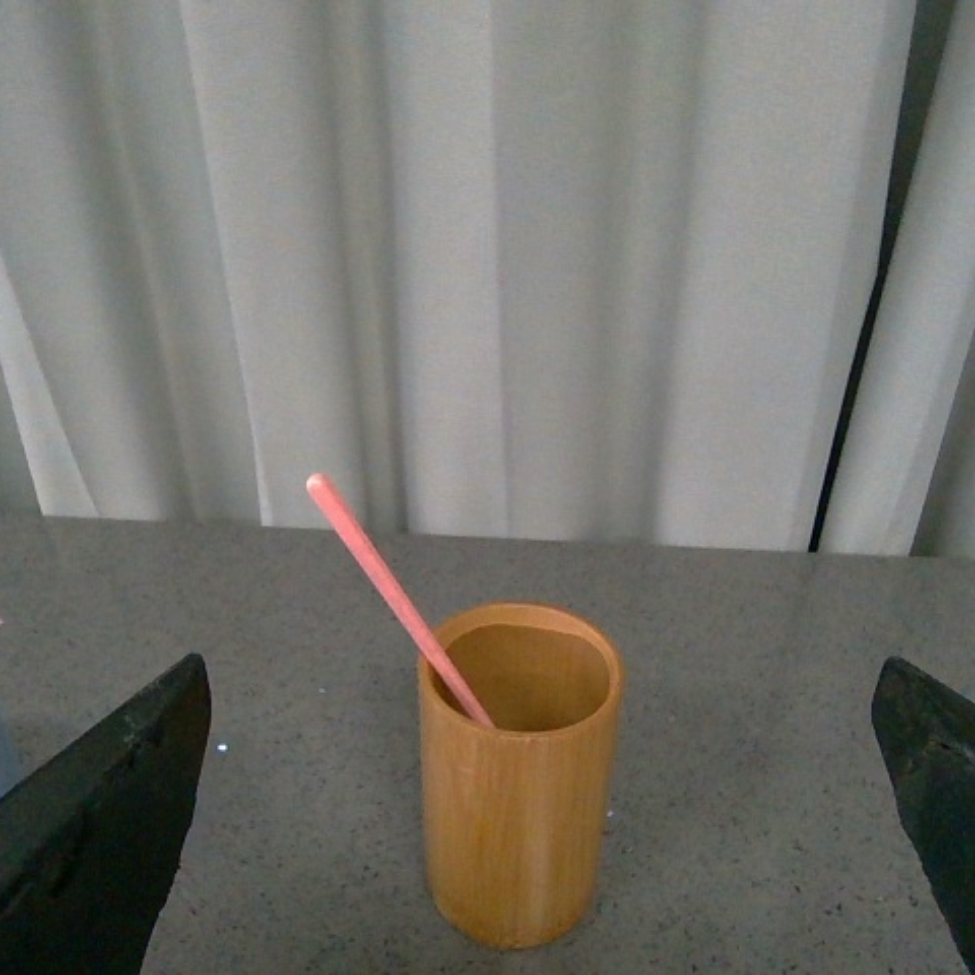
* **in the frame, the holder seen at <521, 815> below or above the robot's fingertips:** below
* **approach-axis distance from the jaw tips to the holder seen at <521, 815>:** 13.1 centimeters
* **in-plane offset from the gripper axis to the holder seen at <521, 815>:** right by 1.5 centimeters, down by 19.0 centimeters
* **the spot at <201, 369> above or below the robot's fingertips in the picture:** above
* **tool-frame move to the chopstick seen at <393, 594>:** left by 3.4 centimeters, down by 11.6 centimeters, forward by 17.2 centimeters
